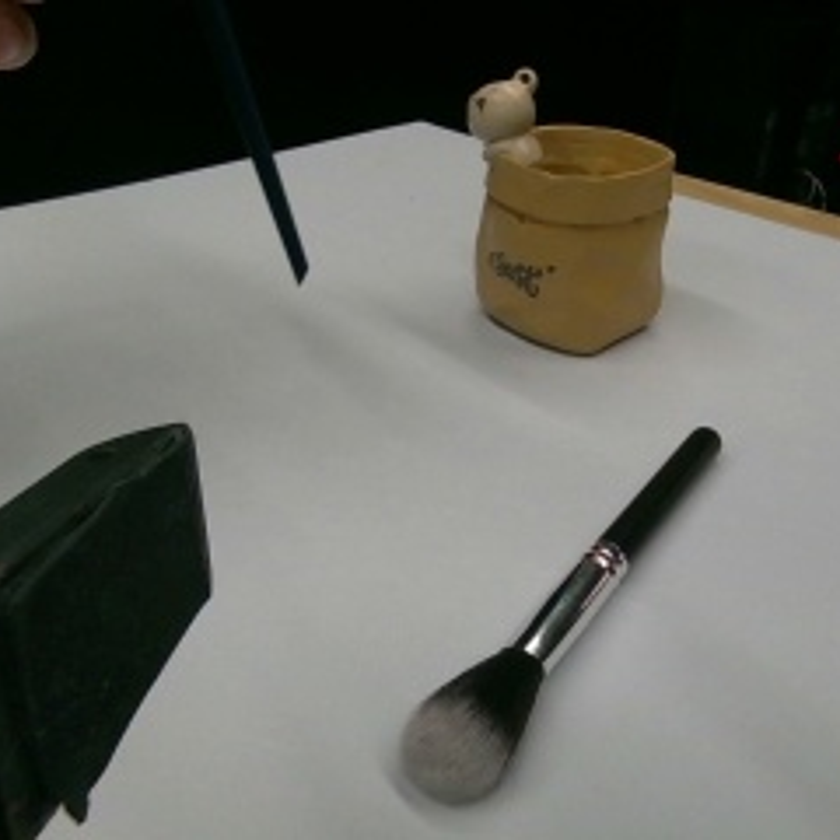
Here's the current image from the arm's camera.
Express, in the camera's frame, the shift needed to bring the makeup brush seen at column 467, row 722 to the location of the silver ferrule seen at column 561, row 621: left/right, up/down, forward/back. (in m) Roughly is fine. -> 0.02 metres right / 0.01 metres up / 0.03 metres forward
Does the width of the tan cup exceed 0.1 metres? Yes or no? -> No
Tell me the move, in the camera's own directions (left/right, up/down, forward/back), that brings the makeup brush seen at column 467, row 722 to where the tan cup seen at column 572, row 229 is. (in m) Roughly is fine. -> 0.03 metres right / 0.14 metres up / 0.13 metres forward
